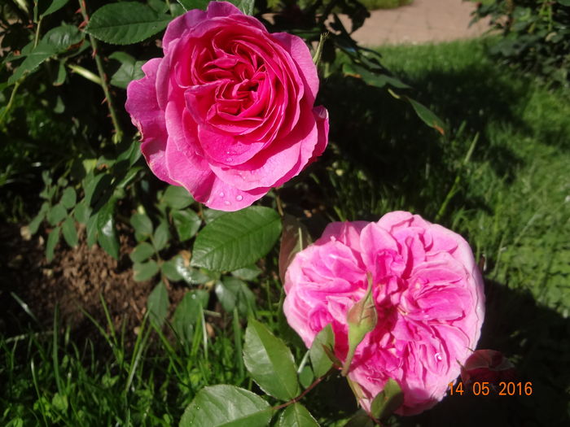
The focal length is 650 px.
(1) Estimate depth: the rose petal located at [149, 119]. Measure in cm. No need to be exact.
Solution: The depth is 28 centimetres.
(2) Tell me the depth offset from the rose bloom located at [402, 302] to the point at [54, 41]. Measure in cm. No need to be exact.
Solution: I'd say 8 centimetres.
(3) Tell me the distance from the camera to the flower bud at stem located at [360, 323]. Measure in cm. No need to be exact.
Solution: Its depth is about 27 centimetres.
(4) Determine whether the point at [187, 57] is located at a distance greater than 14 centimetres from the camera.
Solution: yes
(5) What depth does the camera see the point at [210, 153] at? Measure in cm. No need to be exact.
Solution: I'd say 28 centimetres.
